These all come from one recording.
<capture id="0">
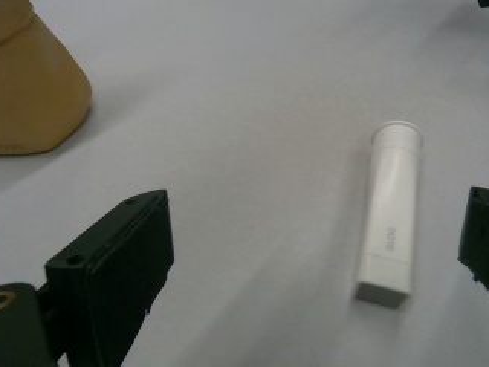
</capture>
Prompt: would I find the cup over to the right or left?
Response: Left

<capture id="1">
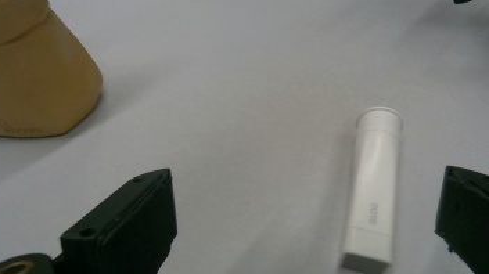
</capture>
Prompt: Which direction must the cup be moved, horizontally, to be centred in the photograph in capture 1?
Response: Right

